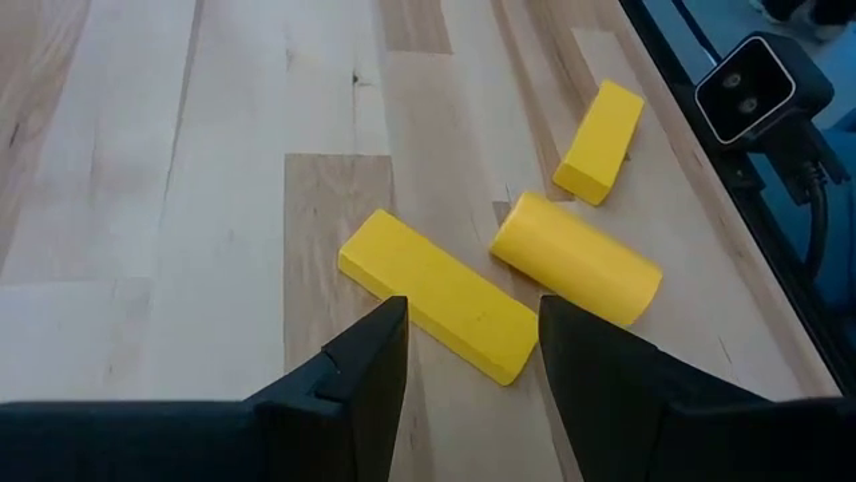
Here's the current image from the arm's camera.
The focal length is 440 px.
Input: If someone behind the camera can't find the flat yellow block at (435, 295), should I say check to the right or left of the yellow cylinder at (577, 259)?
Output: left
Input: In photo terms, if a rope tied to the yellow cylinder at (577, 259) is pulled rightwards, does the yellow cylinder at (577, 259) move away from the centre or toward the centre?
Output: away from the centre
Input: Reading the camera's view from left to right, is the gripper reached after the smaller yellow block at (598, 141)?
Output: no
Input: To move the smaller yellow block at (598, 141) onto the spot of the flat yellow block at (435, 295) by the shortest path, which way does it go in the image, right or left?
Output: left
